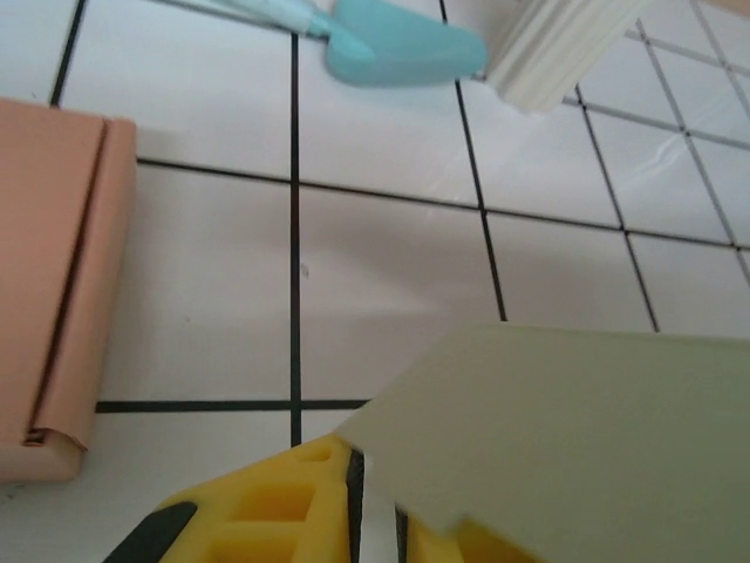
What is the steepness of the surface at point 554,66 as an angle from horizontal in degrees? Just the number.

87

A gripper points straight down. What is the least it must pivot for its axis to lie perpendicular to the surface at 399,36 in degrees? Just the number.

17

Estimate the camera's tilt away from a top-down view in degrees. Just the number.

32

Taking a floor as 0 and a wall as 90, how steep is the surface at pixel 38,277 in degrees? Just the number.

1

